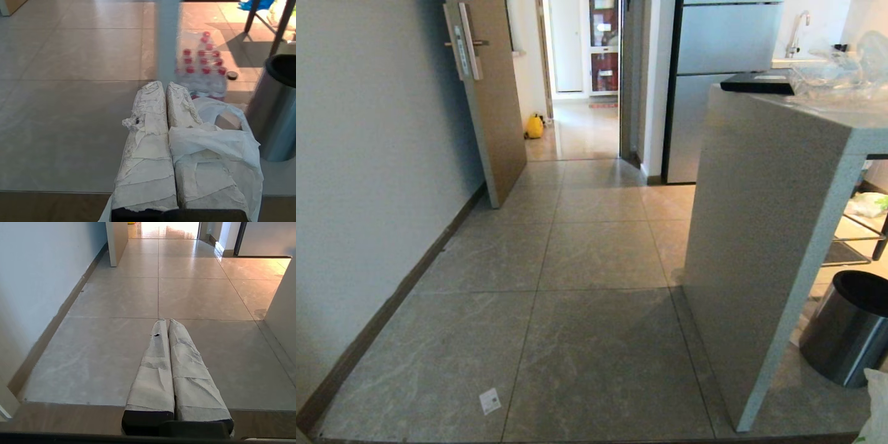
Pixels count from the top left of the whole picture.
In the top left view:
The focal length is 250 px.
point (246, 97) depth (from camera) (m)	1.18
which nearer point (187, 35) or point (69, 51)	point (187, 35)
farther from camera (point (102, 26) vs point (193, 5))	point (193, 5)
